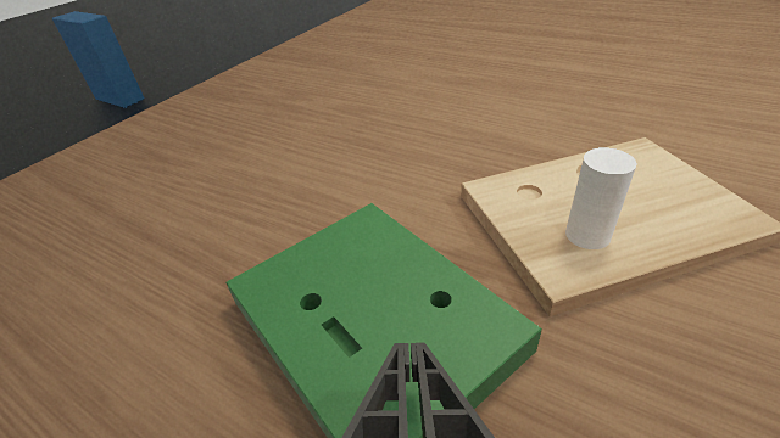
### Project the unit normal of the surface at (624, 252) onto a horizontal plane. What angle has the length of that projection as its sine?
0 degrees

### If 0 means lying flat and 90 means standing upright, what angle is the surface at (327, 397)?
0 degrees

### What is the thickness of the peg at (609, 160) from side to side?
0.9 inches

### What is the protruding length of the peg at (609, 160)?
1.9 inches

